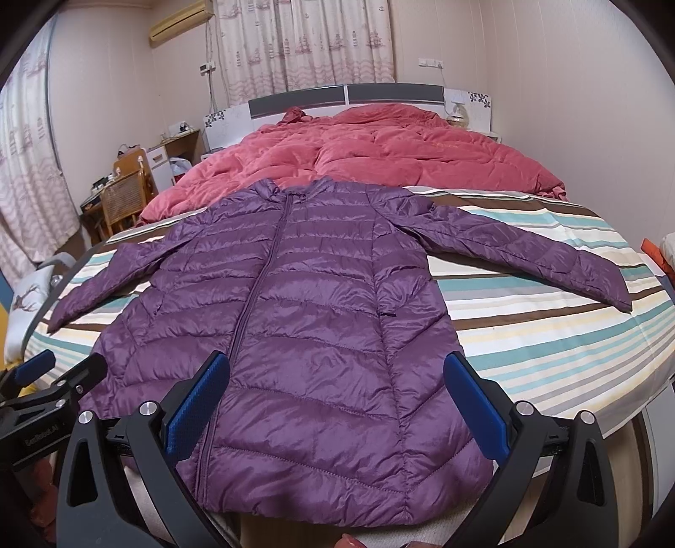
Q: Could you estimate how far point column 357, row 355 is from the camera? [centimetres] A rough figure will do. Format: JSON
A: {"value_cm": 22}
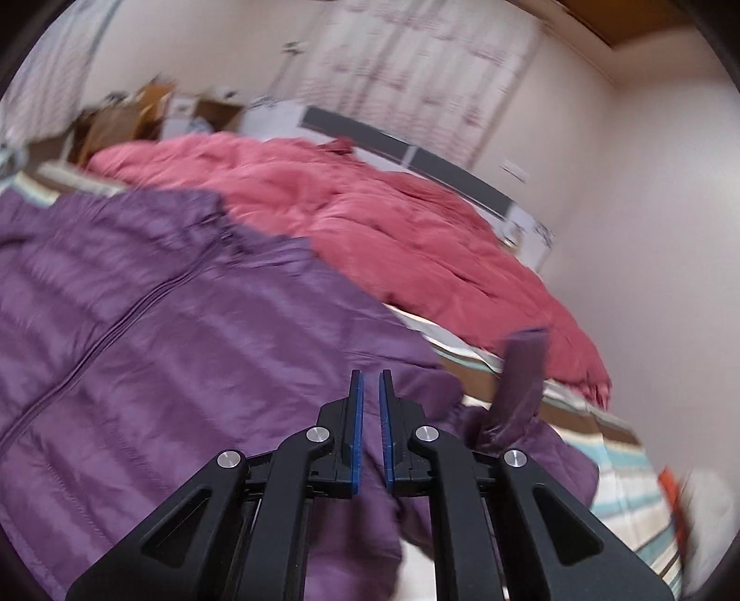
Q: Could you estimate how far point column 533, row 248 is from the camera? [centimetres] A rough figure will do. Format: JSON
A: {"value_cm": 211}
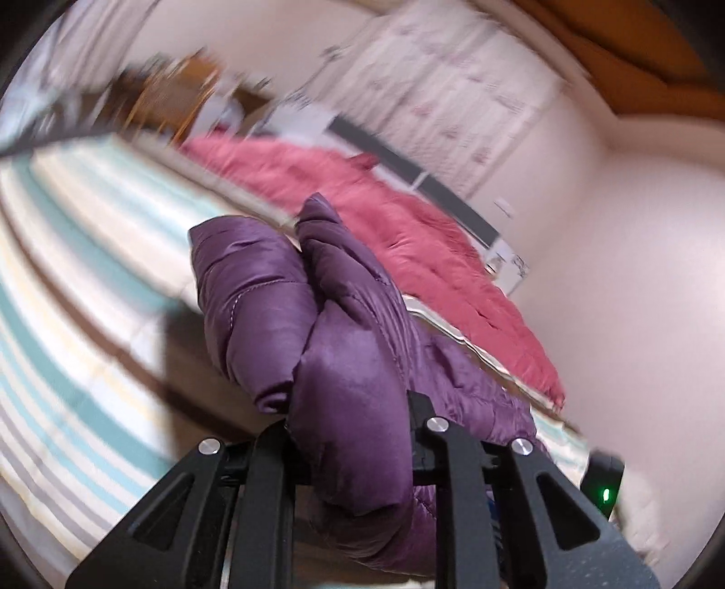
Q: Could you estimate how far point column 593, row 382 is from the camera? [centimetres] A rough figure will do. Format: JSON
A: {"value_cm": 124}
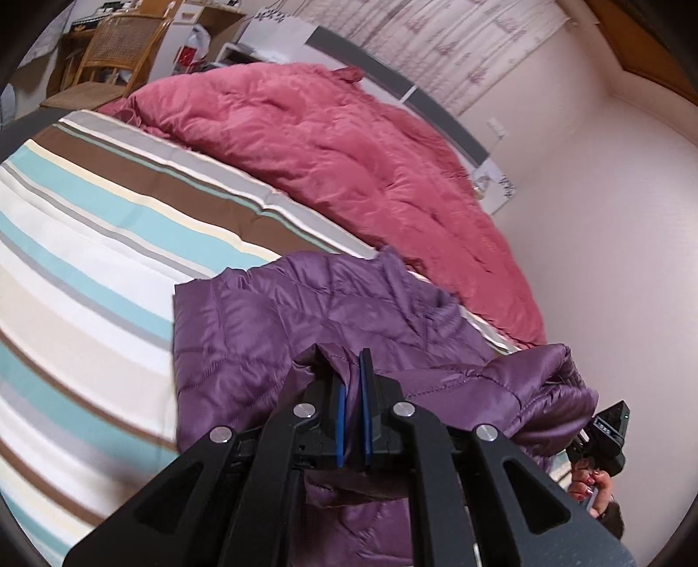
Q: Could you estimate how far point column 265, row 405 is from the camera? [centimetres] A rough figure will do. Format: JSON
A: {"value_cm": 15}
